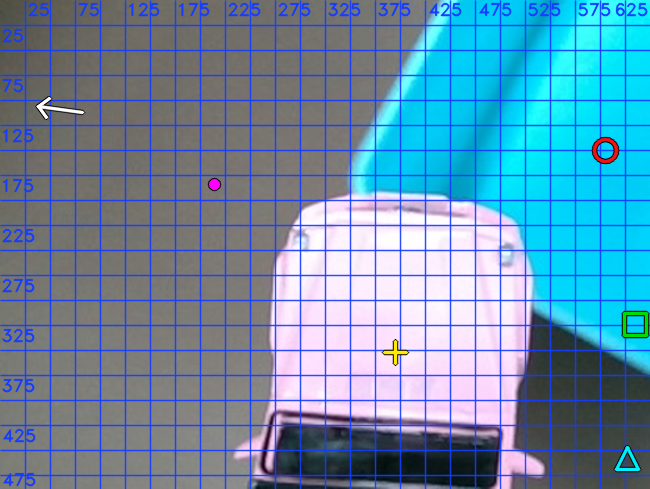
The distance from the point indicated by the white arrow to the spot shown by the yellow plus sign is 27.5 cm.
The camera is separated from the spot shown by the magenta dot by 34.5 cm.
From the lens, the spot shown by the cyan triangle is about 29.1 cm away.
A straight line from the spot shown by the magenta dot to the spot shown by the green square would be 18.7 cm long.
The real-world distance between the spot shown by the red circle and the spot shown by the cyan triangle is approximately 12.5 cm.
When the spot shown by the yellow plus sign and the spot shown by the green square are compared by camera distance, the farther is the spot shown by the green square.
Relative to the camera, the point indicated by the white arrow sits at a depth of 36.8 cm.
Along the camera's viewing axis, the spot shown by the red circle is 30.6 cm out.
